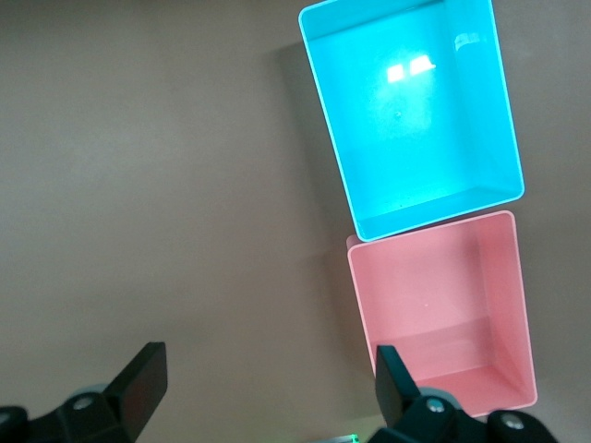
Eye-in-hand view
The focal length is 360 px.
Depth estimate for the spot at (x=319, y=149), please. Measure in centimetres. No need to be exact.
In this image, the depth of the spot at (x=319, y=149) is roughly 58 centimetres.
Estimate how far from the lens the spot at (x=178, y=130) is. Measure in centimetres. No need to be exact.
The z-distance from the camera to the spot at (x=178, y=130) is 58 centimetres.
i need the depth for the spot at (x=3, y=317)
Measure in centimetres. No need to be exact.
The spot at (x=3, y=317) appears at a camera distance of 64 centimetres.
